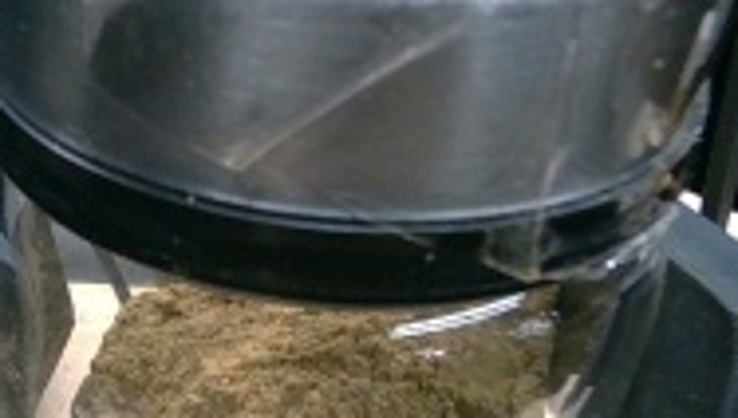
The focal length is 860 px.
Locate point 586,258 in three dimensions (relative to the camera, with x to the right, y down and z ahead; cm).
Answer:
(1.5, 0.3, 6.6)

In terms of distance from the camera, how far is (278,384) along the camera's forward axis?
0.208ft

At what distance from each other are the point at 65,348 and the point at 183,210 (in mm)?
19

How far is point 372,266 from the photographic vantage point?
0.059 m

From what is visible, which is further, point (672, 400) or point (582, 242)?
point (672, 400)

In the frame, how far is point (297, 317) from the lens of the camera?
6.1 cm

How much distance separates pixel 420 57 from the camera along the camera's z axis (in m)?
0.052

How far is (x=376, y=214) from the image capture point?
0.187 ft

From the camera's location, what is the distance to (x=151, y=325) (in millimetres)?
62

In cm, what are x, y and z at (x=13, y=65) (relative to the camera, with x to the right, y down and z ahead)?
(-2.5, -1.0, 5.8)

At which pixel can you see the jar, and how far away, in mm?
(361, 214), 57 mm

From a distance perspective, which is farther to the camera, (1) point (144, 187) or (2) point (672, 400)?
(2) point (672, 400)

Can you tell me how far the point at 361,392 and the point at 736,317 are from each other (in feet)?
0.111

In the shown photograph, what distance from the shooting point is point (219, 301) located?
0.198 ft

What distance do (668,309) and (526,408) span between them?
23mm

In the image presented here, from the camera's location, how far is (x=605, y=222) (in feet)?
0.214
